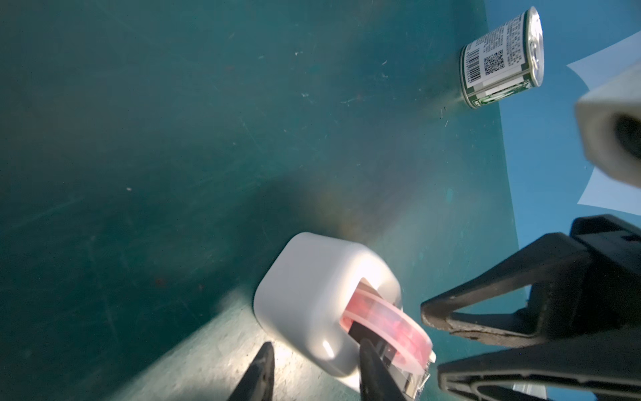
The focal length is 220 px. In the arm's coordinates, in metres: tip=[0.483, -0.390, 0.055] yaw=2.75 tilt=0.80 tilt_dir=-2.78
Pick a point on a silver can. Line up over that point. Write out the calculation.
Silver can: at (502, 56)
Where the gripper would land: (318, 332)
Offset right in the picture ≈ 0.230 m
Offset up in the picture ≈ 0.199 m
Picture right, in the arm's axes = (cos(yaw), sin(yaw)) = (cos(2.75), sin(2.75)) = (-0.924, 0.382)
Picture up, in the arm's axes = (-sin(yaw), cos(yaw)) = (-0.382, -0.924)
Move = offset right × picture right + offset up × picture up = 0.230 × (-0.924, 0.382) + 0.199 × (-0.382, -0.924) = (-0.289, -0.096) m
Goal = tip + move = (0.483, -0.390) + (-0.289, -0.096) = (0.194, -0.486) m
Distance to move = √((-0.289)² + (-0.096)²) = 0.305 m
Lined up to begin with (within 0.02 m)? 0.305 ≥ 0.02, so no
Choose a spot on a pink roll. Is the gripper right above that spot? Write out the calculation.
Pink roll: at (381, 322)
Where the gripper would land: (318, 332)
Offset right in the picture ≈ 0.022 m
Offset up in the picture ≈ 0.004 m
Picture right, in the arm's axes = (cos(yaw), sin(yaw)) = (cos(2.75), sin(2.75)) = (-0.924, 0.382)
Picture up, in the arm's axes = (-sin(yaw), cos(yaw)) = (-0.382, -0.924)
Move = offset right × picture right + offset up × picture up = 0.022 × (-0.924, 0.382) + 0.004 × (-0.382, -0.924) = (-0.022, 0.005) m
Goal = tip + move = (0.483, -0.390) + (-0.022, 0.005) = (0.461, -0.385) m
Distance to move = √((-0.022)² + 0.005²) = 0.023 m
Lined up (within 0.02 m)? 0.023 ≥ 0.02, so no
